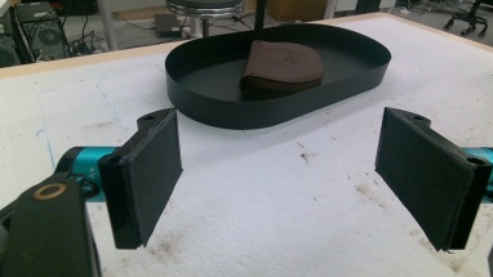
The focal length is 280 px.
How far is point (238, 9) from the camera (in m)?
1.120
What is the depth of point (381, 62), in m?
0.372
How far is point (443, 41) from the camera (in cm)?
52.3
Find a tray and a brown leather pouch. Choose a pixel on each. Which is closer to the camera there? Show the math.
Tray: pixel (205, 62), depth: about 35.0 cm
Brown leather pouch: pixel (283, 70), depth: about 29.3 cm
Compare the depths: 29.3 < 35.0
Answer: brown leather pouch
